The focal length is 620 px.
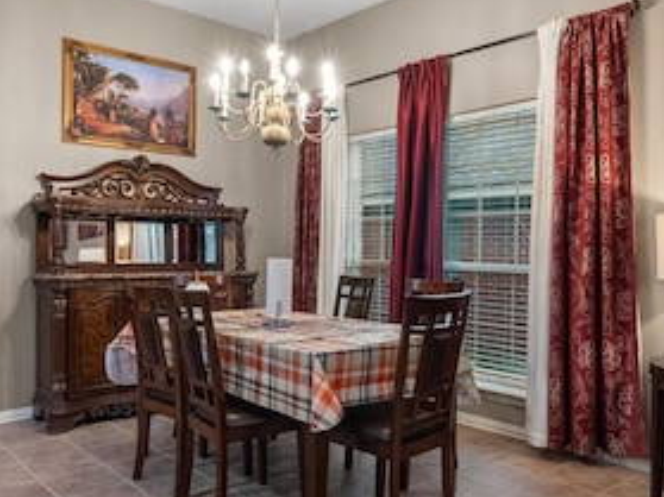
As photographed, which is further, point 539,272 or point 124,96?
point 124,96

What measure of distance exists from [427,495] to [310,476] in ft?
2.86

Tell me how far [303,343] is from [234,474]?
3.65ft

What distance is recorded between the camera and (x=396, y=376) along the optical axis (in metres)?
2.33

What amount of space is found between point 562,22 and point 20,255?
12.5 feet

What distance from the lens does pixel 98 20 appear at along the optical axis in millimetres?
4646

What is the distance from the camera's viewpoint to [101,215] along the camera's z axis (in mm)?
4392

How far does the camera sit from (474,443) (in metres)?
3.81

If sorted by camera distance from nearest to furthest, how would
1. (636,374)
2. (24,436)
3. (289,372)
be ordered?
1. (289,372)
2. (636,374)
3. (24,436)

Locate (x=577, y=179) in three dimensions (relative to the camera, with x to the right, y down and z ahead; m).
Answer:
(1.38, -0.39, 3.48)

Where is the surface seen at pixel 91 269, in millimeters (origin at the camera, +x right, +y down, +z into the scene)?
(-1684, 152, 4396)

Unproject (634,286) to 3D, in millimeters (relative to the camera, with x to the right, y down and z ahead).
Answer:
(1601, 202, 3261)

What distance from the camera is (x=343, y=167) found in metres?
5.03

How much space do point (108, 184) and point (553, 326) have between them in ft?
10.4

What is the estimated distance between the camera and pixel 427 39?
4.48 meters

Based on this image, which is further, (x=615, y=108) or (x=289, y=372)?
(x=615, y=108)

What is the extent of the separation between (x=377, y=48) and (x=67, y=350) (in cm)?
314

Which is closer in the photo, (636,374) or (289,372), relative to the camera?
(289,372)

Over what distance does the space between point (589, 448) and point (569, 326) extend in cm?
66

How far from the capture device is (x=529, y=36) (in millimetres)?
3845

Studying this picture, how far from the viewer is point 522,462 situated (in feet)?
11.3

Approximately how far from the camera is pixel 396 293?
436cm

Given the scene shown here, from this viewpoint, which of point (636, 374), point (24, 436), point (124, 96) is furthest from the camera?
point (124, 96)
